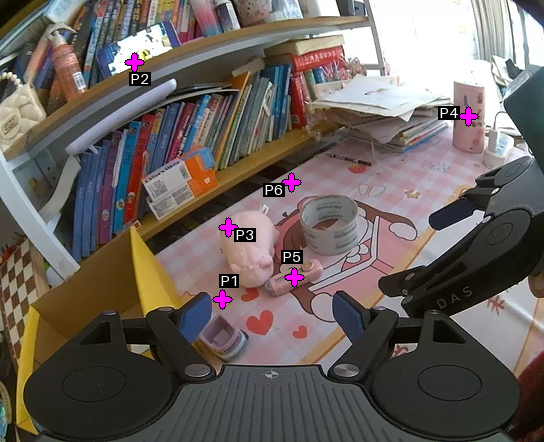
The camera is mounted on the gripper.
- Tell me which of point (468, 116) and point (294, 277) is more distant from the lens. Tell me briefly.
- Point (468, 116) is more distant.
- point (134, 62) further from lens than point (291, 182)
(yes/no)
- no
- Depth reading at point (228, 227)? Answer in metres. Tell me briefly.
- 0.323 meters.
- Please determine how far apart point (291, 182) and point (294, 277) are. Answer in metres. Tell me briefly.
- Just about 0.255 meters.
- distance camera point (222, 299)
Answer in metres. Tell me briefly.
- Looks like 0.328 meters.
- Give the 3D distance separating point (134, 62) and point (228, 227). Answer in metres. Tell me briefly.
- Somewhere around 0.355 meters.
